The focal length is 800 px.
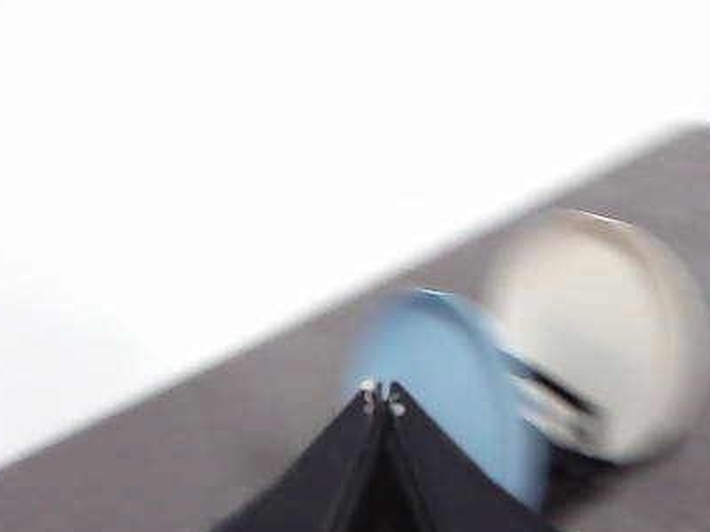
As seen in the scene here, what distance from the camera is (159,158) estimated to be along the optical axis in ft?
2.63

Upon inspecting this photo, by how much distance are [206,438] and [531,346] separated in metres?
0.33

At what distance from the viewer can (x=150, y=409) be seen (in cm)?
86.0

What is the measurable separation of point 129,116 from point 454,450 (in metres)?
0.73

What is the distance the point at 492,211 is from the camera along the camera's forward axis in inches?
41.74

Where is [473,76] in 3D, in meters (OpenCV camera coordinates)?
(0.145, -0.232, 0.965)

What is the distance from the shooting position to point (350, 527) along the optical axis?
9.5 cm

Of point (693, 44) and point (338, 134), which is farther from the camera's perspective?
point (693, 44)

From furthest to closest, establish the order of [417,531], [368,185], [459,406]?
[368,185]
[459,406]
[417,531]

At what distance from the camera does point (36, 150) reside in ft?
2.43

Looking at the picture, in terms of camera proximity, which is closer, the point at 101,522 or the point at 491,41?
the point at 101,522

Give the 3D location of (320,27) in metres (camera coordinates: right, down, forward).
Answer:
(-0.036, -0.253, 0.841)

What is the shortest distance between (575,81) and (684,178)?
19.5 cm

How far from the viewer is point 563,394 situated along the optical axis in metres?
0.65

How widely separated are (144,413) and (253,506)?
803mm

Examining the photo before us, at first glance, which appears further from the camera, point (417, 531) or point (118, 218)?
point (118, 218)

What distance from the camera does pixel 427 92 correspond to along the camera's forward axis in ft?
3.08

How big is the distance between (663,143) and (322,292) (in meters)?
0.57

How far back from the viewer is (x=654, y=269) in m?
0.62

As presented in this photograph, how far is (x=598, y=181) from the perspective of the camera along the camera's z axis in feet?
3.58

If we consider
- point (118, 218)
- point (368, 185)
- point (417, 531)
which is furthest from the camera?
point (368, 185)

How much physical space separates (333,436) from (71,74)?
701 mm

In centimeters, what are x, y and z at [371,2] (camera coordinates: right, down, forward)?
(1.8, -28.7, 86.1)
